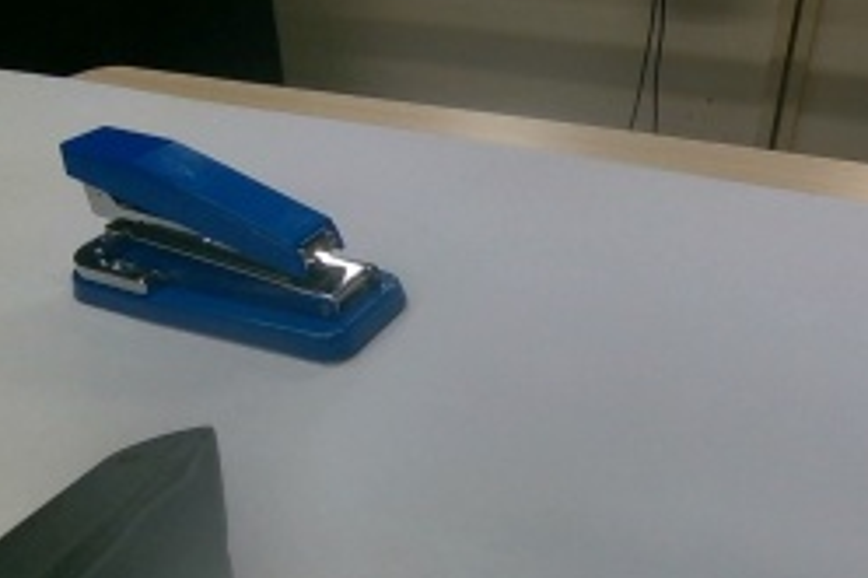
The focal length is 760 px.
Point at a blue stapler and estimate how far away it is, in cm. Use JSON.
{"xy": [215, 260], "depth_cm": 27.8}
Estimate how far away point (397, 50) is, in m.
1.554
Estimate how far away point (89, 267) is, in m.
0.292
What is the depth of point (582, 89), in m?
1.453
